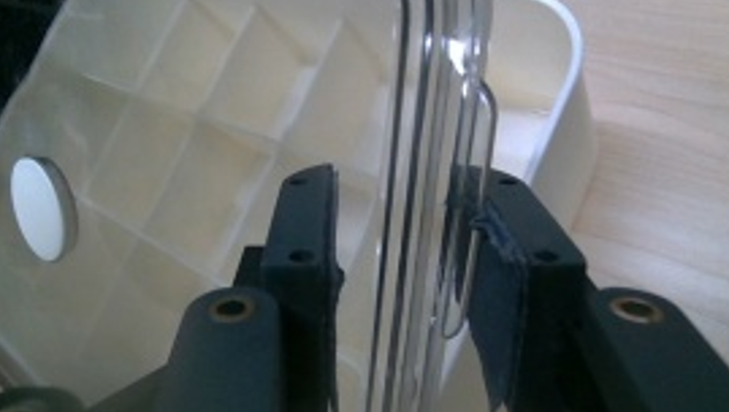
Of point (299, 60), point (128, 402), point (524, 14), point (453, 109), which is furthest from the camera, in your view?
point (299, 60)

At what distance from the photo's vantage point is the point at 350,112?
27.4 centimetres

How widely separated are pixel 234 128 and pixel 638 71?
17.9cm

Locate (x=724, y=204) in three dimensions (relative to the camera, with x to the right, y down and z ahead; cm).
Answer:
(12.4, -0.1, 20.6)

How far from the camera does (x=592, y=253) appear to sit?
22.4 cm

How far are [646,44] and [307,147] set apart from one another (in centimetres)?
14.5

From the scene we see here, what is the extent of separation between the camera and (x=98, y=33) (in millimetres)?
324

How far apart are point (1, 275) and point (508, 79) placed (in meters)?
0.281

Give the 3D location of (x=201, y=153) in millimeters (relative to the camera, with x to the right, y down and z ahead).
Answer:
(-79, -26, 284)

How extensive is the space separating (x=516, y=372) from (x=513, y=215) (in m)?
0.023

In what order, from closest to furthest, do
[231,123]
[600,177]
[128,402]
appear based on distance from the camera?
[128,402], [600,177], [231,123]

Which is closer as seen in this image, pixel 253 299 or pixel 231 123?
pixel 253 299

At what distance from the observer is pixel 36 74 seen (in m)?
0.320

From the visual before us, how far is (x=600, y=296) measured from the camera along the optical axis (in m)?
0.076

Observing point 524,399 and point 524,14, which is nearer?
point 524,399

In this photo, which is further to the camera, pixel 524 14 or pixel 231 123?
pixel 231 123

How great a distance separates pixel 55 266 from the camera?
0.310 meters

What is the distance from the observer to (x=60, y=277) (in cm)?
30.7

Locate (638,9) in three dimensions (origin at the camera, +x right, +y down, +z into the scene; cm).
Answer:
(11.2, -8.1, 24.1)

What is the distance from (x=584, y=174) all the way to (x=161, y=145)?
8.11 inches

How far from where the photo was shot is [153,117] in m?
0.310

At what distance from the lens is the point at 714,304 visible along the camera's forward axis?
0.200 metres

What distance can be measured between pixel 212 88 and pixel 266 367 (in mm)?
241
